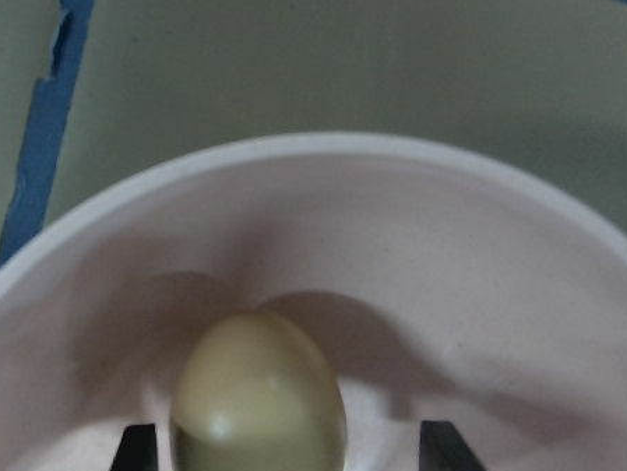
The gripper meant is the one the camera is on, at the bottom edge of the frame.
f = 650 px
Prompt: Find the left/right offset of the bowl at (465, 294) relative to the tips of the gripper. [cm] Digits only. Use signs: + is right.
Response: 4.2

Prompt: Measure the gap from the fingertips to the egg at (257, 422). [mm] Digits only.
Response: 28

